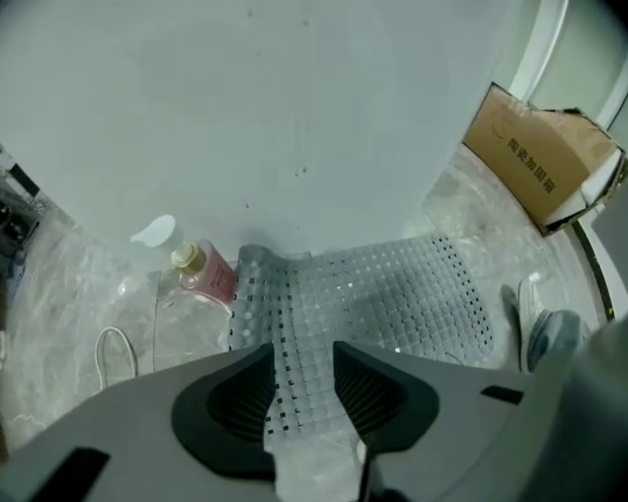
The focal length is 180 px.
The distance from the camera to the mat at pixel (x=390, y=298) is 37.6 cm.
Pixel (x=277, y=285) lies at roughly 34.1 cm from the camera.
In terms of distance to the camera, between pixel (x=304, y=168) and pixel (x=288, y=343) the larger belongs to pixel (x=288, y=343).
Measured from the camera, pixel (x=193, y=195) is 21.7 cm away.
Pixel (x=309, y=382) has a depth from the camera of 28.1 cm.
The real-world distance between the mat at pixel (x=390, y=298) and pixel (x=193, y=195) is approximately 42.7 cm.
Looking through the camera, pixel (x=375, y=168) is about 25.3 cm away.
